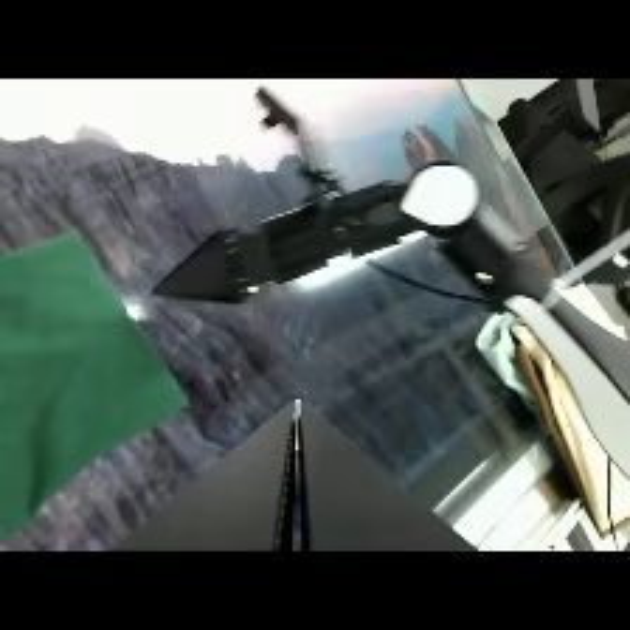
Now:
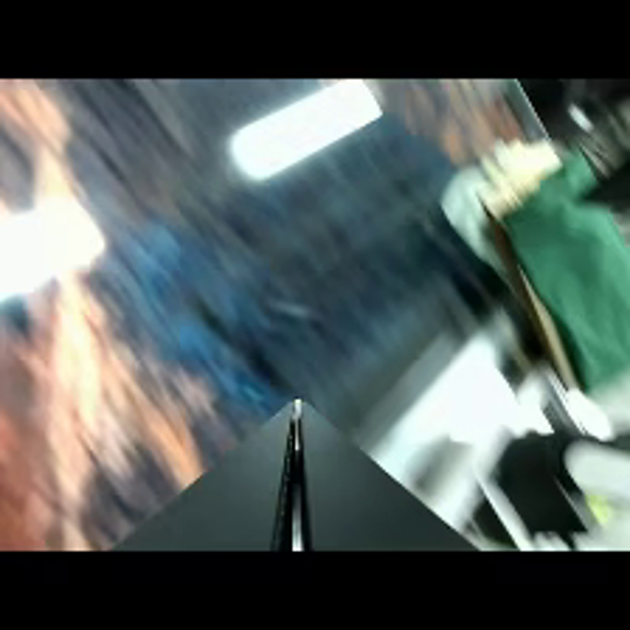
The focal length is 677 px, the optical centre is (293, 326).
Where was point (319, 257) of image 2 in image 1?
[355, 377]
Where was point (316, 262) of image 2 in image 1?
[352, 382]
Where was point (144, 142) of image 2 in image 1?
hidden
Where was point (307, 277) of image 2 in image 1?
[343, 394]
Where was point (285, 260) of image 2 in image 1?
[324, 377]
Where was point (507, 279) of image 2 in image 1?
[535, 412]
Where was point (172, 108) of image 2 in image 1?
hidden
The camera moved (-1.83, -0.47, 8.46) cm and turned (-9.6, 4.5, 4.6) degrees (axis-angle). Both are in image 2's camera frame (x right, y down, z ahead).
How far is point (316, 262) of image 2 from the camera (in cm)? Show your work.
Match in image 1: (352, 382)
Lens distortion: small
With the camera's turn undone = (352, 382) rotated by (9.6, -4.5, -4.6) degrees = (298, 266)
Disparity in x = 298 - 316 = -18 px
Pixels from centre = 298 - 293 = 5 px
Depth = (focal length * move right - pixels from centre * move ahead) / disparity = (677 * (-1.83) - 5 * 8.46) / (-18) = (-1238.91 - 42.3) / (-18) = -1281.21 / (-18) = 71.2 cm
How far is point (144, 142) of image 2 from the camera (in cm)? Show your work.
Match in image 1: hidden, so can't triangulate
Depth ≈ 60.8 cm
